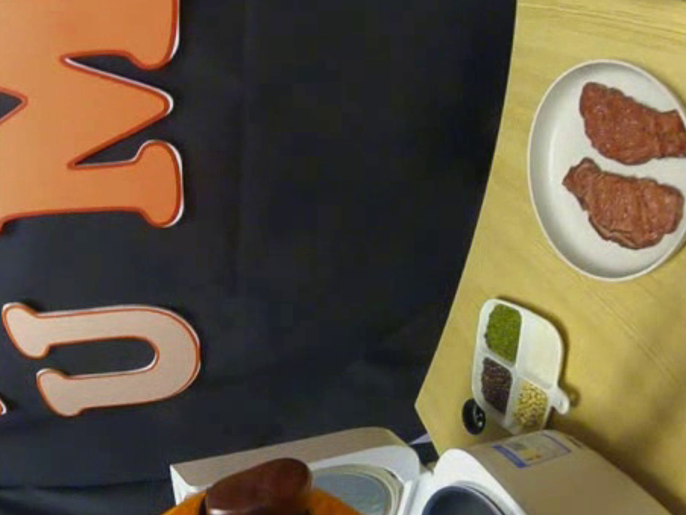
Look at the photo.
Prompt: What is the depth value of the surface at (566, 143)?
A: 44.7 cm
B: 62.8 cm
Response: A

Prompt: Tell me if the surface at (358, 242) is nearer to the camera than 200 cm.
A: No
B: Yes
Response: B

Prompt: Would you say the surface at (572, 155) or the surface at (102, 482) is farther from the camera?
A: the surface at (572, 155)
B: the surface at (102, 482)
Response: B

